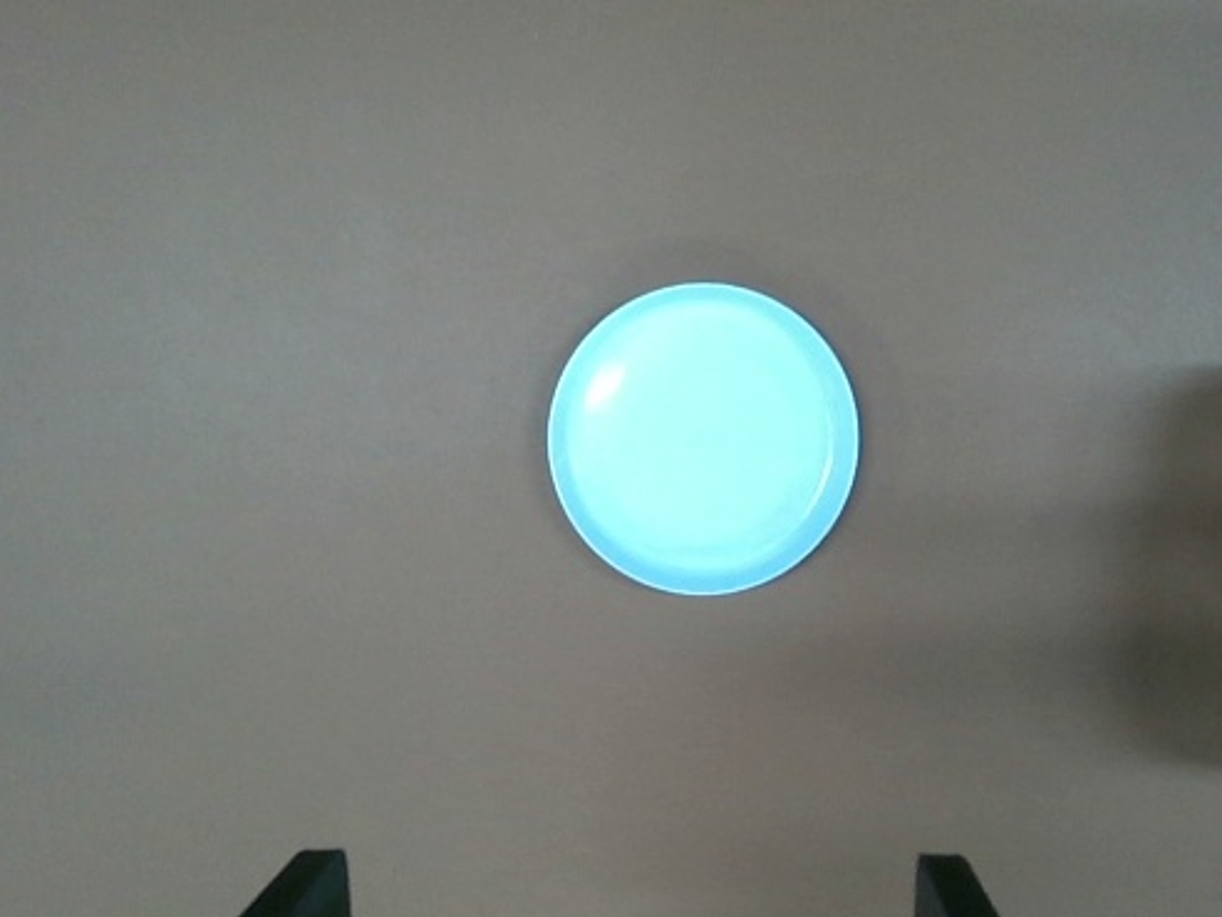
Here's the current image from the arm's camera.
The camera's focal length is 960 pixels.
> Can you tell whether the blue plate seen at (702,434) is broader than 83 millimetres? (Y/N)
Y
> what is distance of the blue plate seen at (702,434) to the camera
59 centimetres
